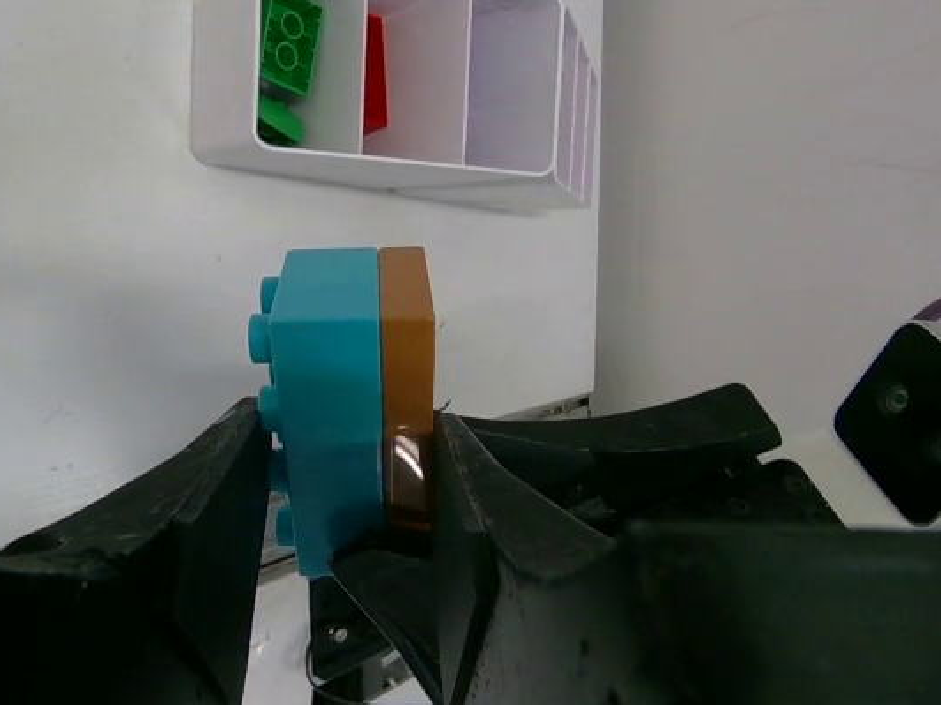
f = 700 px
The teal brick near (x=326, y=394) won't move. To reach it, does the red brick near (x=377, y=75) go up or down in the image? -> Down.
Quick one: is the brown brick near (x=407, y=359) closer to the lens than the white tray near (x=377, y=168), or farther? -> Closer.
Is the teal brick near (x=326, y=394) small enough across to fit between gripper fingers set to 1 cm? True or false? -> False.
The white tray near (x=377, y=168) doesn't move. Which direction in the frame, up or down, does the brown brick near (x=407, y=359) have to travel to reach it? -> Up.
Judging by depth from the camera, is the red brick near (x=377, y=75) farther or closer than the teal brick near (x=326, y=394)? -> Farther.
